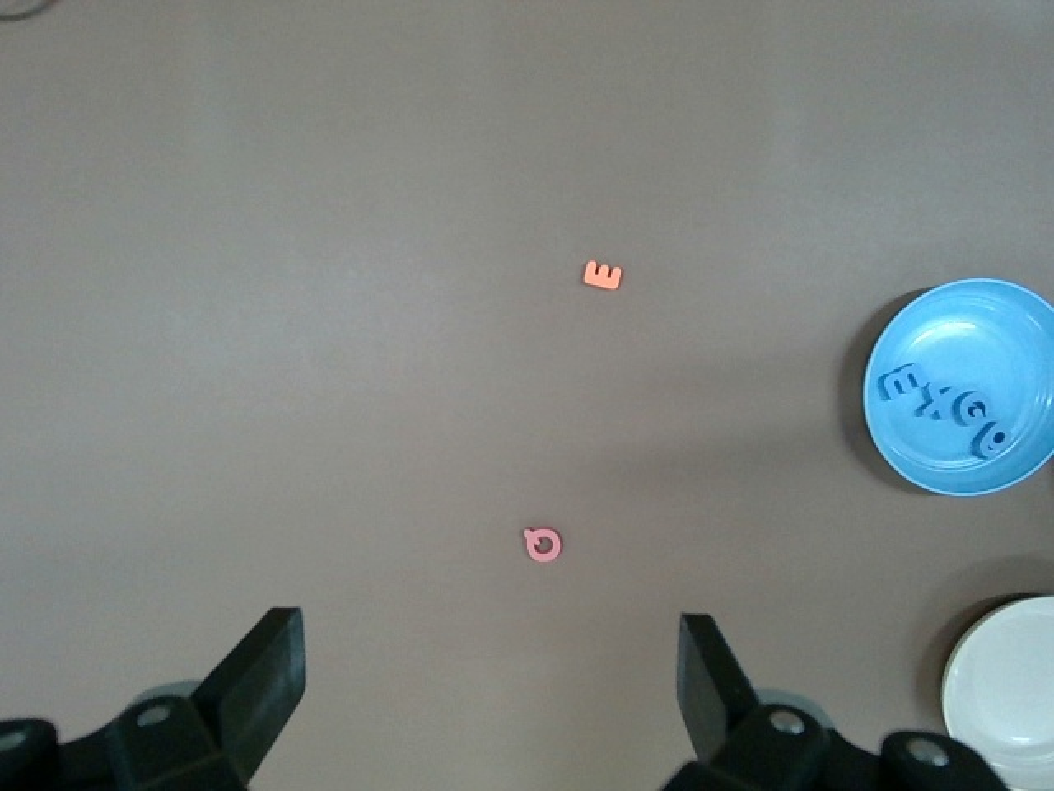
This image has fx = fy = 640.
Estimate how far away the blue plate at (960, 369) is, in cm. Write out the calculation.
Physical size ~ 19.7 cm
Edges: (958, 282), (958, 495)
Apparent size = 495 - 282 = 213 px
Distance from the camera = focal length * physical size / apparent size = 640 * 19.7 / 213 = 59.2 cm
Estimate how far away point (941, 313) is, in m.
0.584
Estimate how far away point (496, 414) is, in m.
0.603
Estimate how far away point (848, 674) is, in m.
0.631
